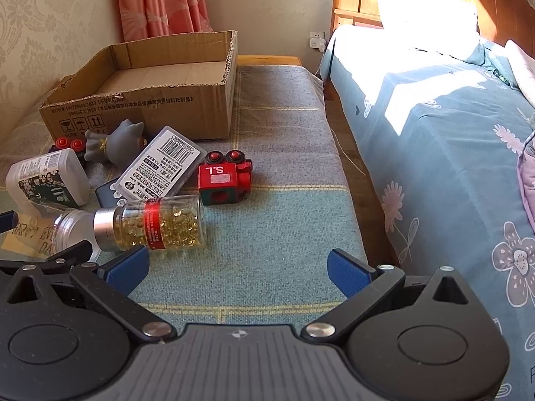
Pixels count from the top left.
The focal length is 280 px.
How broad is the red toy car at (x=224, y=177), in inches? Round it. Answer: Around 2in across.
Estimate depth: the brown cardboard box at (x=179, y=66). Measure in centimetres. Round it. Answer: The camera is 47cm from the brown cardboard box at (x=179, y=66).
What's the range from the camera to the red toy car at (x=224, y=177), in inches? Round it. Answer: 10in from the camera.
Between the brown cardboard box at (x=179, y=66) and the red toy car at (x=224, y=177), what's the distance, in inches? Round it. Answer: My estimate is 13in.
